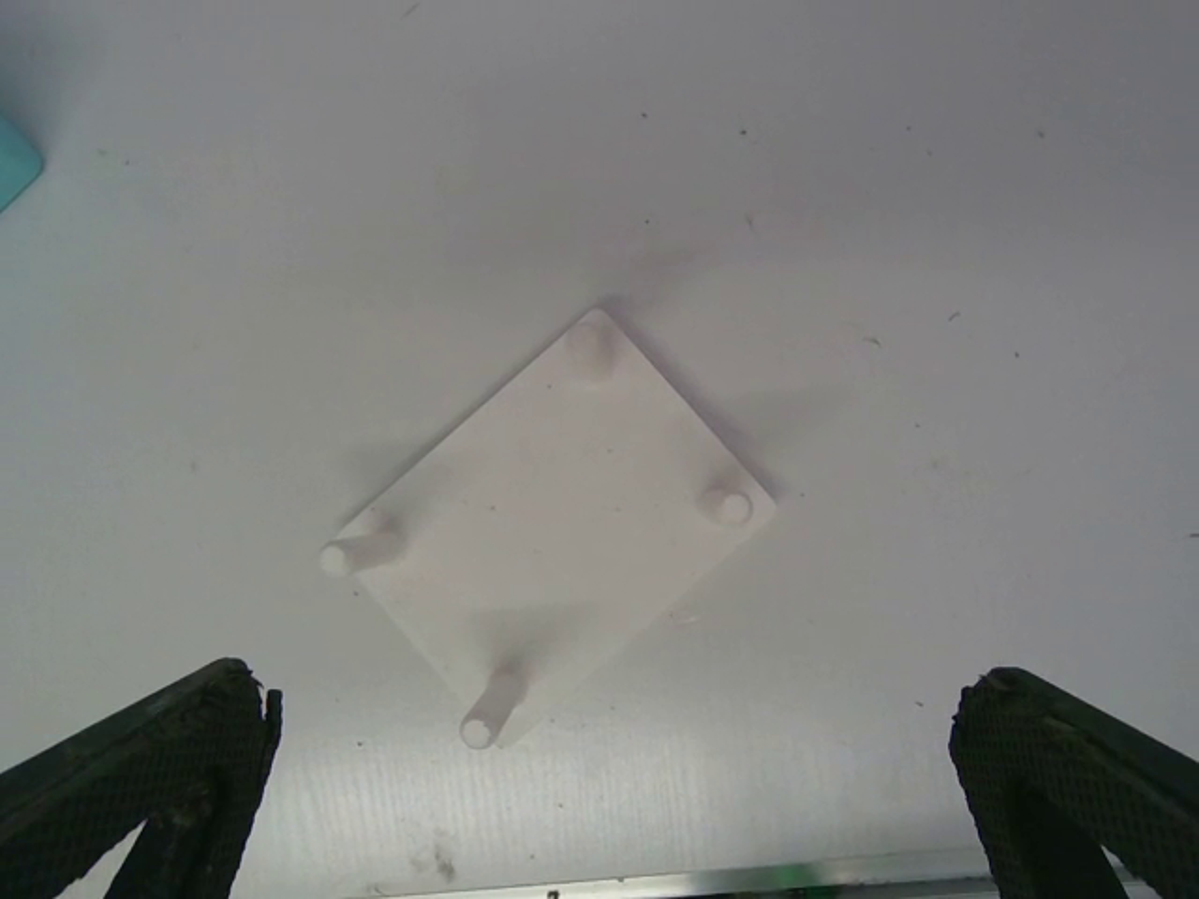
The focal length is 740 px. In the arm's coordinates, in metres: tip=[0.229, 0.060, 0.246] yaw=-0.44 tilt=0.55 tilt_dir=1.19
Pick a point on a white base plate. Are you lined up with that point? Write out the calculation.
White base plate: pixel (555, 529)
Where the gripper would land: (624, 573)
Gap right in the image ≈ -0.029 m
Gap up in the image ≈ 0.019 m
Image right, in the arm's axes = (cos(yaw), sin(yaw)) = (cos(-0.44), sin(-0.44)) = (0.905, -0.426)
Image up, in the arm's axes = (-sin(yaw), cos(yaw)) = (0.426, 0.905)
Move = gap right * image right + gap up * image up = -0.029 * (0.905, -0.426) + 0.019 * (0.426, 0.905) = (-0.018, 0.030) m
Goal = tip + move = (0.229, 0.060) + (-0.018, 0.030) = (0.211, 0.090) m
Length of the move = sqrt((-0.018)^2 + 0.030^2) = 0.035 m
Lined up (within 0.02 m)? 0.035 >= 0.02, so no
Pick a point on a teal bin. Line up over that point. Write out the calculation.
Teal bin: pixel (14, 176)
Where the gripper would land: (624, 573)
Gap right in the image ≈ -0.285 m
Gap up in the image ≈ 0.185 m
Image right, in the arm's axes = (cos(yaw), sin(yaw)) = (cos(-0.44), sin(-0.44)) = (0.905, -0.426)
Image up, in the arm's axes = (-sin(yaw), cos(yaw)) = (0.426, 0.905)
Move = gap right * image right + gap up * image up = -0.285 * (0.905, -0.426) + 0.185 * (0.426, 0.905) = (-0.179, 0.289) m
Goal = tip + move = (0.229, 0.060) + (-0.179, 0.289) = (0.050, 0.349) m
Length of the move = sqrt((-0.179)^2 + 0.289^2) = 0.340 m
Lined up already (within 0.02 m)? 0.340 >= 0.02, so no
